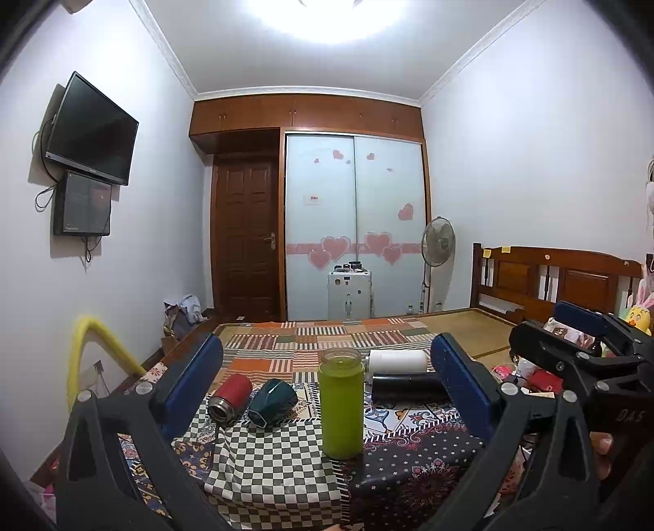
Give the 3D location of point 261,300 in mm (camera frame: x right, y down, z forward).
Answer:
(-805, 454, 2959)

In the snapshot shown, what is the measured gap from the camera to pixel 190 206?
2.382m

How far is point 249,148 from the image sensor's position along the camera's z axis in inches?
105.80

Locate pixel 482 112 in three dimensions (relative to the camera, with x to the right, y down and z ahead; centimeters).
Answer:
(120.1, -117.8, 141.8)

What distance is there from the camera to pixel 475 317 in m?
1.524

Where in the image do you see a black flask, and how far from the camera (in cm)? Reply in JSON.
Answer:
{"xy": [409, 388], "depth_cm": 43.2}

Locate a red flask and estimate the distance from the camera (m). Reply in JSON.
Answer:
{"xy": [231, 395], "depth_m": 0.401}

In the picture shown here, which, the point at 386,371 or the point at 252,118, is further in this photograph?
the point at 252,118

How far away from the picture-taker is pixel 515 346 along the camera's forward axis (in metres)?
0.103

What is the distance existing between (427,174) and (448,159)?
40.5cm

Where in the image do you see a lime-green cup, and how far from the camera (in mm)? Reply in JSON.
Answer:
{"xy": [341, 404], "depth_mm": 291}

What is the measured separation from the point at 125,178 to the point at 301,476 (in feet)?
5.434

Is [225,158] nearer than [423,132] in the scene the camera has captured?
No

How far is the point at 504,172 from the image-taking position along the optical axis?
1.348 metres

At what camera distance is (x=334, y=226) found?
7.907 ft

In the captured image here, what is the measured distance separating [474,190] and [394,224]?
0.919 m

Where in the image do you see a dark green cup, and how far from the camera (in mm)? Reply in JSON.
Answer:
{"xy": [273, 401], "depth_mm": 387}

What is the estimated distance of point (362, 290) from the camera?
206.4 centimetres

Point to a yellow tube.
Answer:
(83, 324)

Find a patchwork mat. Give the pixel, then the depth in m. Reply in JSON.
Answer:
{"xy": [327, 335], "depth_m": 1.367}

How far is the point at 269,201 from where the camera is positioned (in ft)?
9.492

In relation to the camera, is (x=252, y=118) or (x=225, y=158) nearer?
(x=252, y=118)

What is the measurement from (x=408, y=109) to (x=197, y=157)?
2483 mm
